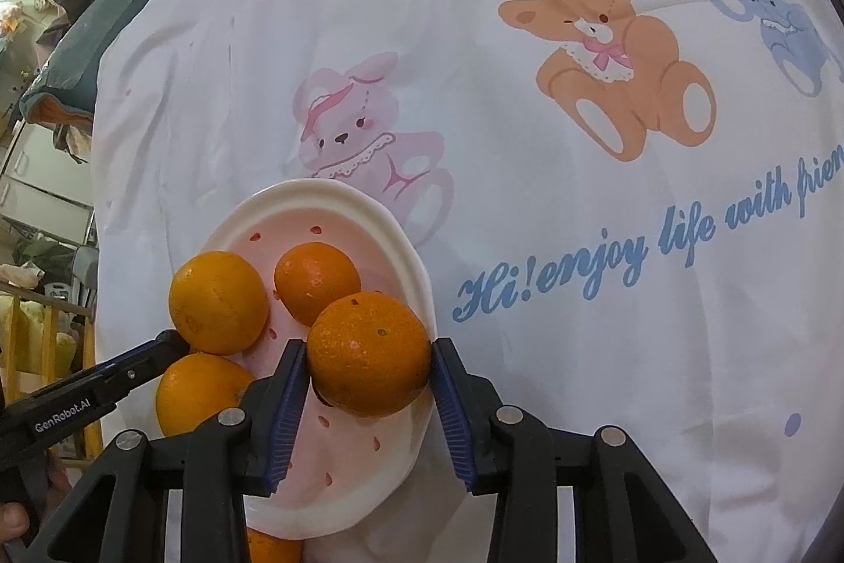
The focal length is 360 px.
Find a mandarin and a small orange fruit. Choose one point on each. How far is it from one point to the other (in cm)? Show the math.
Mandarin: pixel (219, 305), depth ~ 17.9 cm
Small orange fruit: pixel (367, 350), depth ~ 10.8 cm
Gap in the image plane ~ 7.9 cm
Depth gap = 17.9 - 10.8 = 7.1 cm
Straight-line distance = sqrt(gap in the image plane**2 + depth gap**2) = sqrt(7.9**2 + 7.1**2) = 10.6 cm
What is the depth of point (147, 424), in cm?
22.4
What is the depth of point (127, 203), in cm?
31.2
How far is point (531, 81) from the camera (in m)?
0.147
